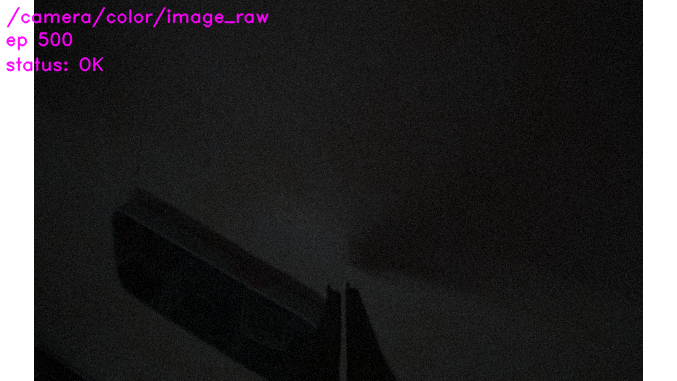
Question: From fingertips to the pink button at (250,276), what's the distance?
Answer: Approx. 6.1 cm.

